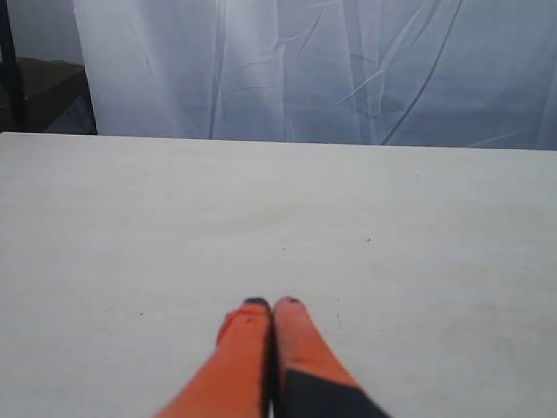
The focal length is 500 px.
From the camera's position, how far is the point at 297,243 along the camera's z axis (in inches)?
19.44

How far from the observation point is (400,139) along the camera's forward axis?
86.1 cm

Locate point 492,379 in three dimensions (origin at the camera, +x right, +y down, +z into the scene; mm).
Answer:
(148, 118, 357)

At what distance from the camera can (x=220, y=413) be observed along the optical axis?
2.80 inches

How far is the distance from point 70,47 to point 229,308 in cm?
77.0

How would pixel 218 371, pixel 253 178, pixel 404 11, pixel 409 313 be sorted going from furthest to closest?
pixel 404 11
pixel 253 178
pixel 409 313
pixel 218 371

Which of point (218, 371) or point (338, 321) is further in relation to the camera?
point (338, 321)

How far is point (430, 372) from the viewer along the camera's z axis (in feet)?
1.181

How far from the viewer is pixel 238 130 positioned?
85.3 centimetres

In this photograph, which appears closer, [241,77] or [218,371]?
[218,371]

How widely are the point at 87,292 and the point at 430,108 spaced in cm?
62.4

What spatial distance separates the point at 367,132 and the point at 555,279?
455 millimetres

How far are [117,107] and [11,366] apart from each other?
0.549 metres

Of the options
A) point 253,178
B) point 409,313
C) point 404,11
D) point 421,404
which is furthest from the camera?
point 404,11

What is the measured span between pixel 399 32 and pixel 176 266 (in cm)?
52.9

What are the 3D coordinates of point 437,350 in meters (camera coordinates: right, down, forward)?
(0.118, 0.104, 0.378)

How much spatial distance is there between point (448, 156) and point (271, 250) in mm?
330

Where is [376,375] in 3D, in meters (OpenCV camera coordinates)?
(0.068, 0.116, 0.356)

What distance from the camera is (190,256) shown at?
0.471m

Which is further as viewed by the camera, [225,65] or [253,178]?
[225,65]

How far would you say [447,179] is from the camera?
626 millimetres

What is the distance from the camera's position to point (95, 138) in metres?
0.713

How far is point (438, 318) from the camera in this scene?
40.8cm
